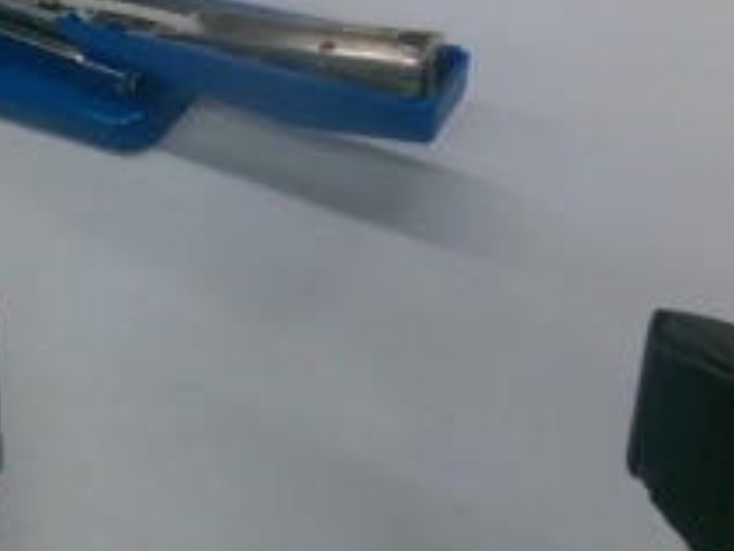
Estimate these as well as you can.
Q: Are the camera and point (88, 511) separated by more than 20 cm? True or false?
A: False
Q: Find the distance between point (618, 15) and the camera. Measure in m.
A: Point (618, 15) sits about 0.252 m away.
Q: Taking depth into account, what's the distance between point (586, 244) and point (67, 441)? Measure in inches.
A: Around 5.2 in, point to point.
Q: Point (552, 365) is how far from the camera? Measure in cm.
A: Roughly 17.3 cm from the viewpoint.
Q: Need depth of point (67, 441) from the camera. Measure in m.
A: Its depth is about 0.159 m.
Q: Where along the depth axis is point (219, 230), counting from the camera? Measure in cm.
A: The depth is 19.7 cm.
